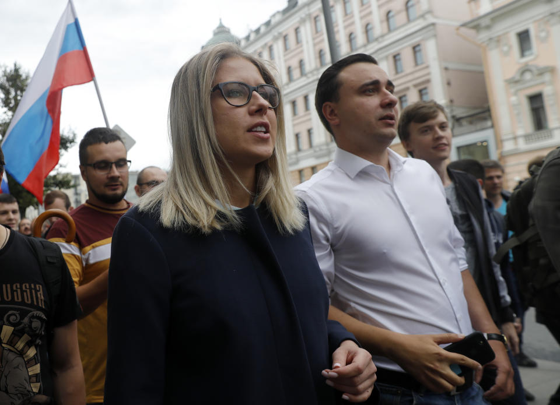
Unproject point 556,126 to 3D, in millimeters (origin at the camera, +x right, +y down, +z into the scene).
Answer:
(13328, -3680, 23547)

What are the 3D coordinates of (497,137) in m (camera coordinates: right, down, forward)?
(11.67, -3.50, 26.19)

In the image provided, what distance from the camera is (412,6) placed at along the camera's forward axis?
31.6 metres

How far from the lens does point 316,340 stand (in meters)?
1.64

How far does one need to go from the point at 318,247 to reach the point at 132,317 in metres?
1.00

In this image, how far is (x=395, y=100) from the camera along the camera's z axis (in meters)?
2.66

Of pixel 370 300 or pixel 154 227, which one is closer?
pixel 154 227

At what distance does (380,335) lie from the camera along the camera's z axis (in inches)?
79.4

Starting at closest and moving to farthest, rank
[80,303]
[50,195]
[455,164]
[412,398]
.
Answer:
[412,398] < [80,303] < [455,164] < [50,195]

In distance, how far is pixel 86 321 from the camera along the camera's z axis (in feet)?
9.48

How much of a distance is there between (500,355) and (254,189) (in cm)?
147

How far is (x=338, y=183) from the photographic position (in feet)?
7.84

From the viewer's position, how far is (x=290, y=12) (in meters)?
40.2

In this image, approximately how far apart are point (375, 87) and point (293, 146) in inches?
1567

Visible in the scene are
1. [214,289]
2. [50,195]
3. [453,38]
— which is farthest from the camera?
[453,38]

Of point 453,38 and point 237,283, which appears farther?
point 453,38

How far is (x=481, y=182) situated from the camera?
5.10 metres

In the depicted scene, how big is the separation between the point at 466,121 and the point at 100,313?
29.0 m

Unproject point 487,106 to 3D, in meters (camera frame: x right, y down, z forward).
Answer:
(12.16, -5.63, 28.59)

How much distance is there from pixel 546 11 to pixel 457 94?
309 inches

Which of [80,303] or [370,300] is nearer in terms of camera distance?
[370,300]

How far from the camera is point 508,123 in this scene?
2552 cm

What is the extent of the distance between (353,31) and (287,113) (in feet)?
31.3
